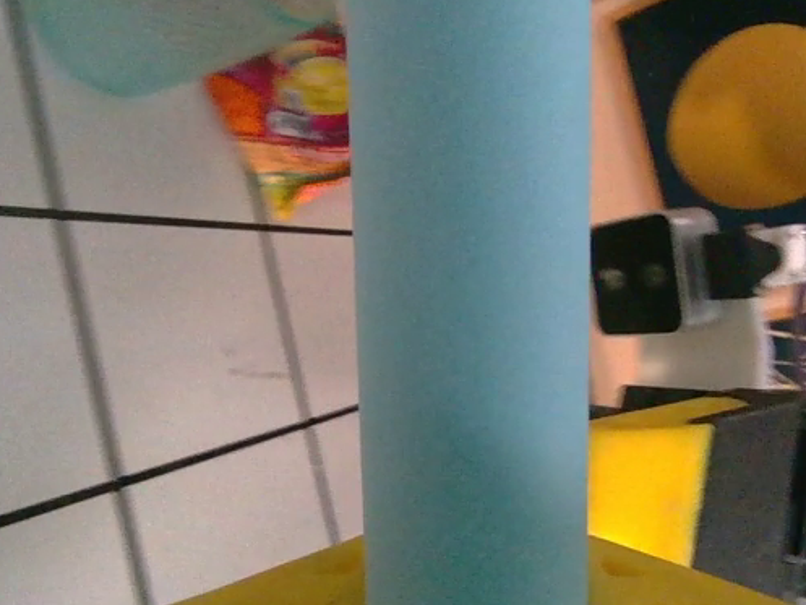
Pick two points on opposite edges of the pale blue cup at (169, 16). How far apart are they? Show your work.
Real size ≈ 11.6 cm
Edges: (30, 16), (333, 16)
Size in pixels = 333 − 30 = 303 px
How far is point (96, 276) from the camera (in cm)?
23.9
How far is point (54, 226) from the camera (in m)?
0.229
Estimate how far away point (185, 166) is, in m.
0.286
